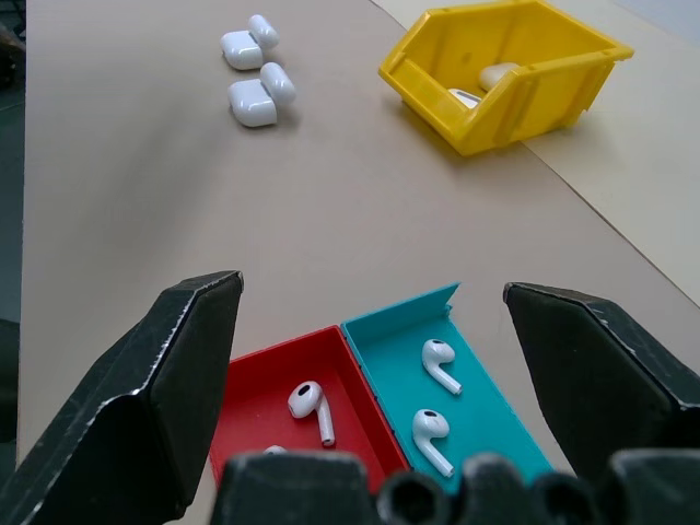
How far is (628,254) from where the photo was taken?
31.5 centimetres

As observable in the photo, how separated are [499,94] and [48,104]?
1.239 ft

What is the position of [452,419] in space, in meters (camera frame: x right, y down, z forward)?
(0.053, 0.078, 0.214)

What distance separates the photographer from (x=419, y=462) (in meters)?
0.198

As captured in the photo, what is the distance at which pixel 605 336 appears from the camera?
0.069m

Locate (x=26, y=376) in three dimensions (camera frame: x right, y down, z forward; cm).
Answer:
(-15.8, 5.7, 21.4)

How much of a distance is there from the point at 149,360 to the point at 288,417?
6.17 inches

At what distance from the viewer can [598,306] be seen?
0.074m

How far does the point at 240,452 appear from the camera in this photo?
19.4 cm

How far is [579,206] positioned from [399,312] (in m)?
0.207

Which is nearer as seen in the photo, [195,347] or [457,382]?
[195,347]

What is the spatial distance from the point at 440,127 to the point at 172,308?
32.8cm

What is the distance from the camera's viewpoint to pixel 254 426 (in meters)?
0.202

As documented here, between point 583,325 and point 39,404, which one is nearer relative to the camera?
point 583,325

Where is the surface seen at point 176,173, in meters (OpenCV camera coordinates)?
(-0.127, -0.068, 0.327)

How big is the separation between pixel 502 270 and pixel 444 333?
0.243 feet

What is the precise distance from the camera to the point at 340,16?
544 millimetres

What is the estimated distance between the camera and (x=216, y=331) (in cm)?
8.2

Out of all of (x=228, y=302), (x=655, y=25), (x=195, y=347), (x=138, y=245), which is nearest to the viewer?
(x=195, y=347)

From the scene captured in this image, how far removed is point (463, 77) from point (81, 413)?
18.31 inches

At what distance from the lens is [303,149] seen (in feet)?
1.184

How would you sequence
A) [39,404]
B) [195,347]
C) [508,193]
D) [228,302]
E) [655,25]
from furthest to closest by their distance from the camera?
1. [655,25]
2. [508,193]
3. [39,404]
4. [228,302]
5. [195,347]

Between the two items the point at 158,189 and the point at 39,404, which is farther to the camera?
the point at 158,189
